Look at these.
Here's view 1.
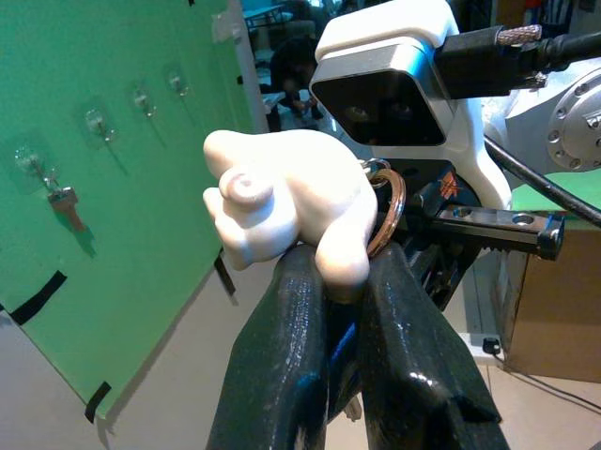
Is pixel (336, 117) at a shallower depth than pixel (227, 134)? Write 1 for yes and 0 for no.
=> 0
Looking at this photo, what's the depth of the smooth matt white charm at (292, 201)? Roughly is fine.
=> 94 mm
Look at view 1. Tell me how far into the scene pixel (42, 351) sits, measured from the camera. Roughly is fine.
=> 382 mm
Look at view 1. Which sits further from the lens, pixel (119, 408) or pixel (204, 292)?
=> pixel (204, 292)
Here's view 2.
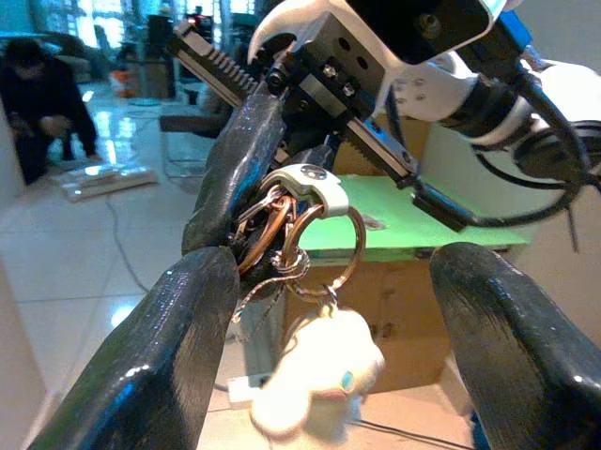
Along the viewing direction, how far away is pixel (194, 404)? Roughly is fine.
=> 70 mm
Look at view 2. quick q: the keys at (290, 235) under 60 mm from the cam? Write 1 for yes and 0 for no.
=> 0
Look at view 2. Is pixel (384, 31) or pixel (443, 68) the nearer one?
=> pixel (384, 31)
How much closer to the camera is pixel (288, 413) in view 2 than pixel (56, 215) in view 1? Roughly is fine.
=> 283 mm
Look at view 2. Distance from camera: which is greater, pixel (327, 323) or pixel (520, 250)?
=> pixel (520, 250)
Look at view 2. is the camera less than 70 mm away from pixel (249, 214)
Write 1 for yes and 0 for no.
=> 0
